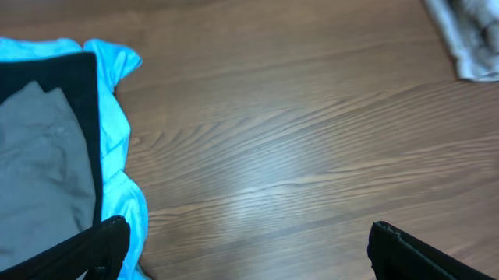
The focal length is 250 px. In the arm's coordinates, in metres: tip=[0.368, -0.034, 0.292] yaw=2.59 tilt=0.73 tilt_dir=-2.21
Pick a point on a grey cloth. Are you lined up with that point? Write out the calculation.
Grey cloth: at (47, 194)
Spot straight below the gripper: (233, 214)
Error right in the picture ≈ -0.244 m
Error up in the picture ≈ 0.023 m
Picture right, in the arm's axes = (cos(yaw), sin(yaw)) = (cos(2.59), sin(2.59)) = (-0.852, 0.524)
Picture up, in the arm's axes = (-sin(yaw), cos(yaw)) = (-0.524, -0.852)
Move = error right × picture right + error up × picture up = -0.244 × (-0.852, 0.524) + 0.023 × (-0.524, -0.852) = (0.196, -0.147) m
Target = tip + move = (0.368, -0.034) + (0.196, -0.147) = (0.564, -0.181) m
Length of the move = √(0.196² + (-0.147)²) = 0.245 m
Lined up (within 0.02 m)? 0.245 ≥ 0.02, so no
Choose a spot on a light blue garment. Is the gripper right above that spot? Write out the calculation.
Light blue garment: at (118, 61)
Spot straight below the gripper: (233, 214)
Error right in the picture ≈ -0.204 m
Error up in the picture ≈ 0.251 m
Picture right, in the arm's axes = (cos(yaw), sin(yaw)) = (cos(2.59), sin(2.59)) = (-0.852, 0.524)
Picture up, in the arm's axes = (-sin(yaw), cos(yaw)) = (-0.524, -0.852)
Move = error right × picture right + error up × picture up = -0.204 × (-0.852, 0.524) + 0.251 × (-0.524, -0.852) = (0.042, -0.321) m
Target = tip + move = (0.368, -0.034) + (0.042, -0.321) = (0.410, -0.355) m
Length of the move = √(0.042² + (-0.321)²) = 0.324 m
Lined up (within 0.02 m)? 0.324 ≥ 0.02, so no
